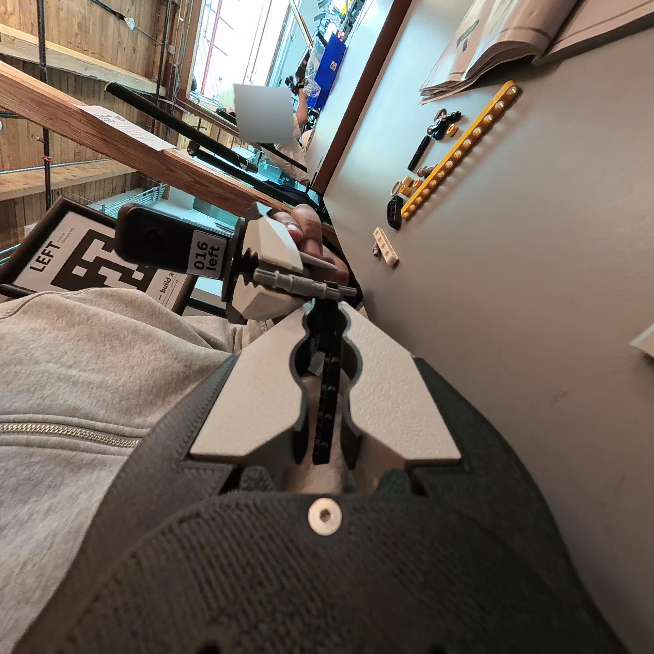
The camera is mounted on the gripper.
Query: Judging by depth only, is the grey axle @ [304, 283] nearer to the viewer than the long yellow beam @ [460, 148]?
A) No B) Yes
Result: B
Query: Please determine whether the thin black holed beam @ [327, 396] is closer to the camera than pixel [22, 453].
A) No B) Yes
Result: B
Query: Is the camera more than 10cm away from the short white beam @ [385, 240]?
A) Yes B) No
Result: A
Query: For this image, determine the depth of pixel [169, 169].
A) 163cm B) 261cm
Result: A
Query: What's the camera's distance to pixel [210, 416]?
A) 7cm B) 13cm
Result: A
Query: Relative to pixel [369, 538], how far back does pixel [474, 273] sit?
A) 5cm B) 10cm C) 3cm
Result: B
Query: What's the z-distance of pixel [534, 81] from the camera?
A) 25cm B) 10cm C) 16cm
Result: C
